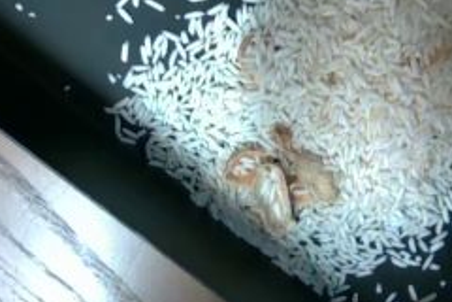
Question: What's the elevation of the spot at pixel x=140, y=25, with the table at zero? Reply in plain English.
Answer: It's 0.0 cm up.

